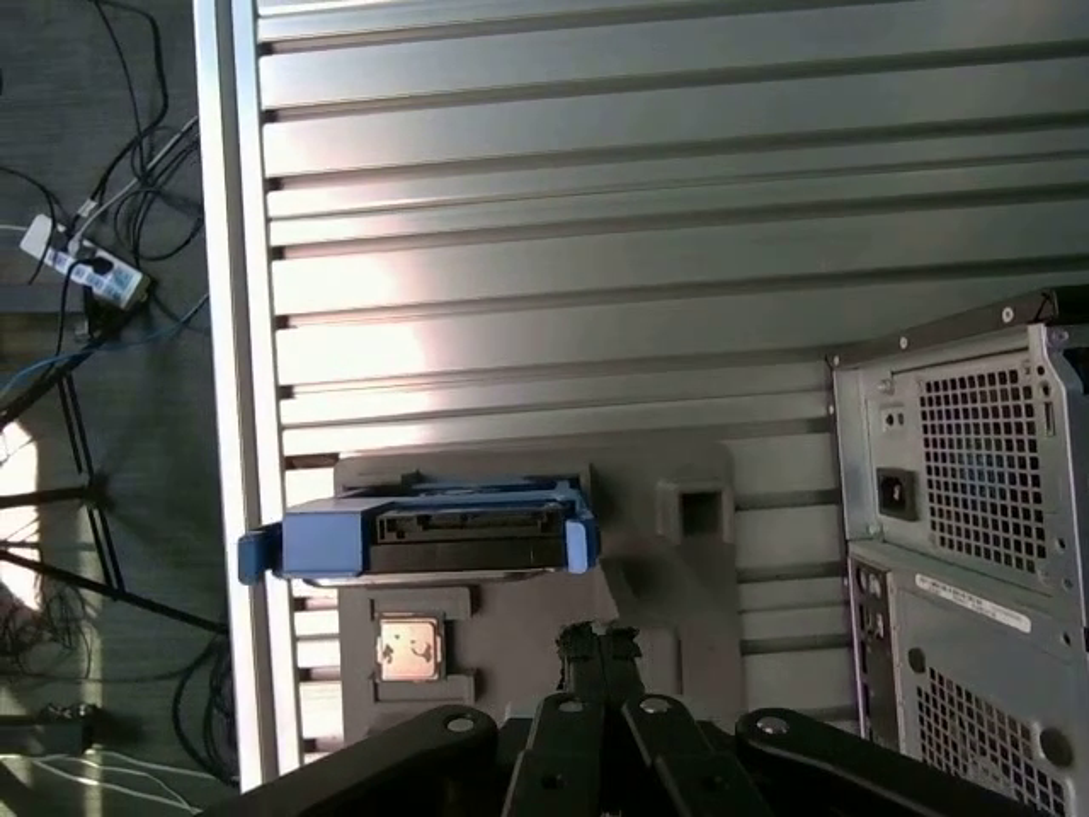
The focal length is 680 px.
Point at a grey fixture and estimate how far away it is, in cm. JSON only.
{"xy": [683, 562], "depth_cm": 36.6}
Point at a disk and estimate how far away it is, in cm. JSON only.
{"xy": [434, 530], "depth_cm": 22.0}
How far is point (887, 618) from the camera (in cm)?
31.7
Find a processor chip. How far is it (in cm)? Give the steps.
Location: (409, 647)
Edges: (376, 649), (441, 649)
Apparent span = 441 − 376 = 65 px
True span ≈ 3.4 cm
Depth = focal length × true span ÷ apparent span = 680 × 3.4 ÷ 65 = 35.6 cm
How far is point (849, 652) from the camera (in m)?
0.367
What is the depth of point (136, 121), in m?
1.244
